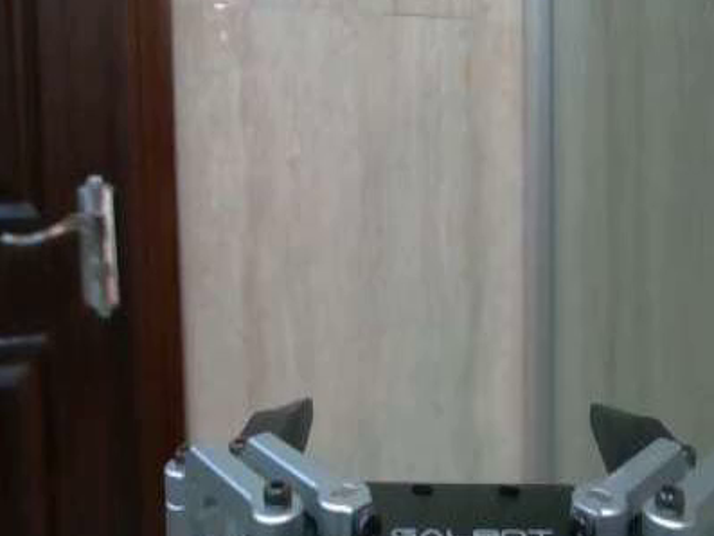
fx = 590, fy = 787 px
The spot at (569, 227) is how far from the camera, in millimeters? A rough figure will do. Just the number.
868
Need depth of the spot at (247, 58) from the camera. Give it in millimeters. A rough figure will do. Just the number.
799
What distance separates the spot at (322, 31) from the spot at (569, 227), in millimeters? A rough figure will do. Just the number.
426
